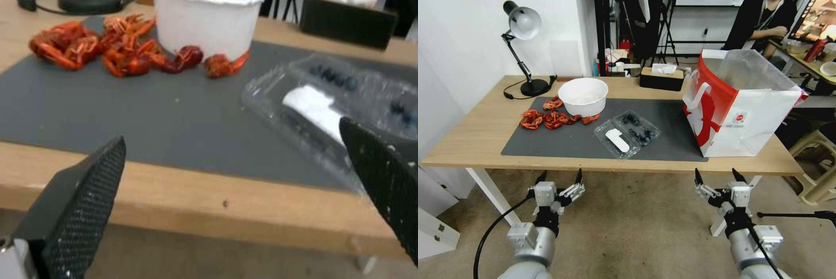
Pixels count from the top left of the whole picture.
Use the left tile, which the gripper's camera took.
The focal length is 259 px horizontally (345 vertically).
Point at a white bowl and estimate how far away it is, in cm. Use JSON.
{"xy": [207, 12], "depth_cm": 40.7}
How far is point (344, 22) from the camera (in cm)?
66.9
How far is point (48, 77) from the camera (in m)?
0.359
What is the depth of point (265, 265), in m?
1.076
